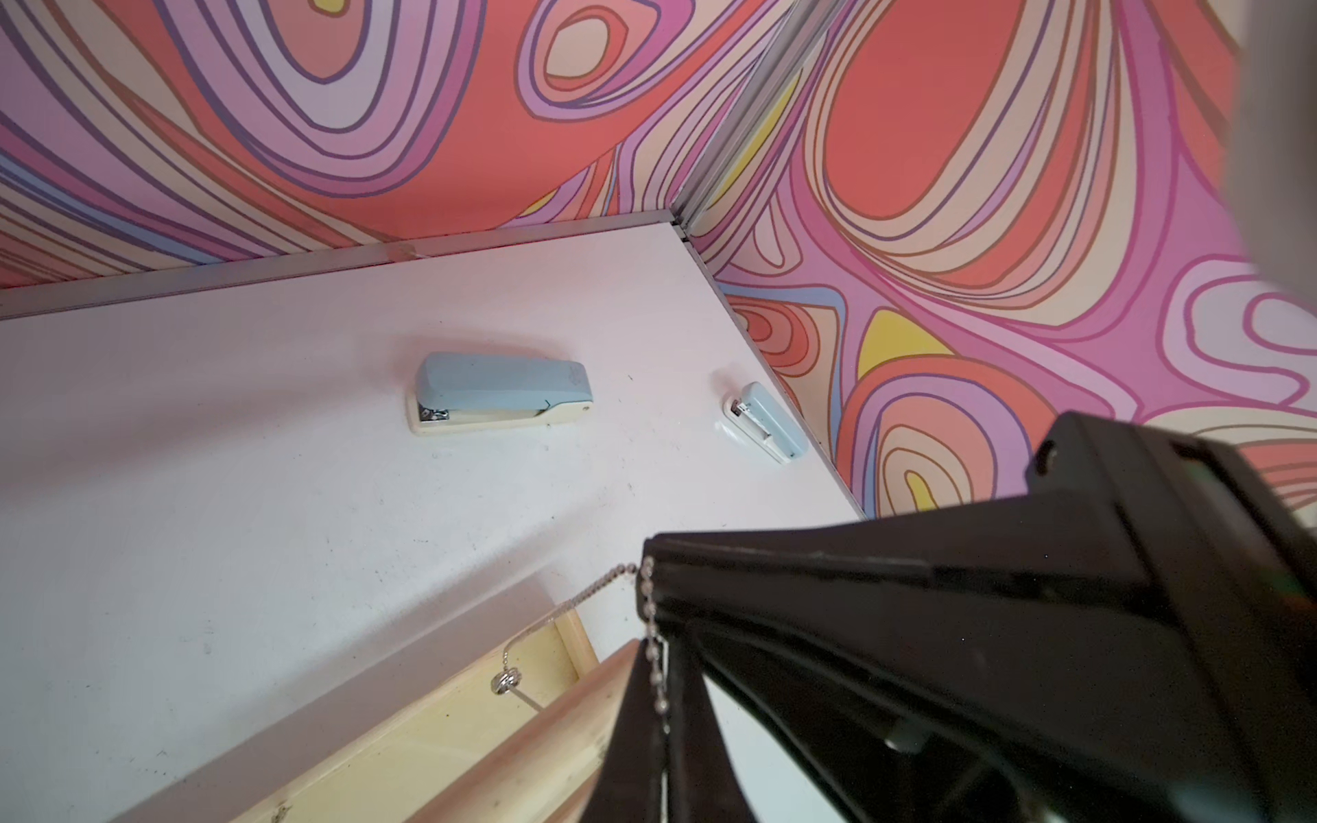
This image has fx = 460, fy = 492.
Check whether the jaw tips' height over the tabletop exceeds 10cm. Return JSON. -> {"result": true}
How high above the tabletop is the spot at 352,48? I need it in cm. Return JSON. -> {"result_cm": 15.1}
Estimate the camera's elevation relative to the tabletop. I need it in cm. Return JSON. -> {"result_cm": 38.7}
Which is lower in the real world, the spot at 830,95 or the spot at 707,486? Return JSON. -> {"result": "spot at 707,486"}
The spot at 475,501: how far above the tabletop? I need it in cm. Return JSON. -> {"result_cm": 0.0}
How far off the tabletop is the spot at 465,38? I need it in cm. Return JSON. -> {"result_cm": 16.8}
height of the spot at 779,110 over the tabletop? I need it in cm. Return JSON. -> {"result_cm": 17.3}
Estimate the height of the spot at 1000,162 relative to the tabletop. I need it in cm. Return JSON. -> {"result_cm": 30.5}
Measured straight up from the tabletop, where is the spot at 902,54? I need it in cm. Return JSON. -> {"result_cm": 29.8}
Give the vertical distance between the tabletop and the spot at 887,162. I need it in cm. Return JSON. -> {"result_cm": 23.2}
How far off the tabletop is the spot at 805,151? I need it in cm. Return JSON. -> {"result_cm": 17.1}
